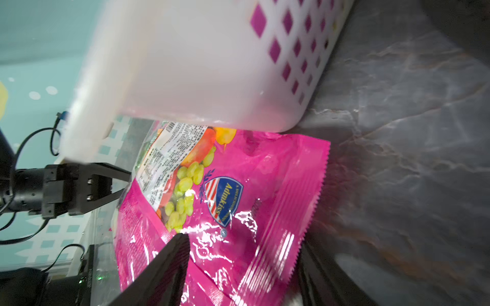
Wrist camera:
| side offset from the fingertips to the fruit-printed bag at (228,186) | left 0.01 meters |
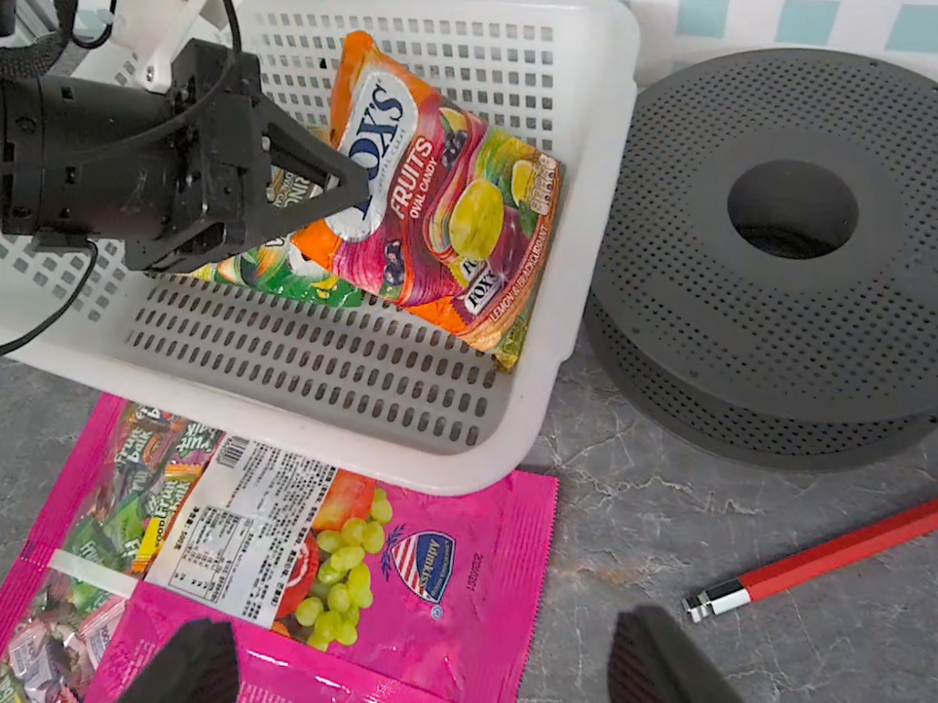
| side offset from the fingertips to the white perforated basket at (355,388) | left 0.04 meters |
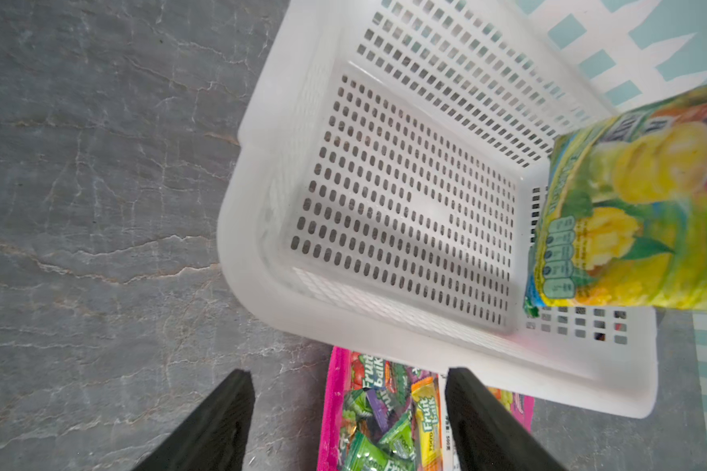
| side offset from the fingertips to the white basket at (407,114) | right 0.07 meters |
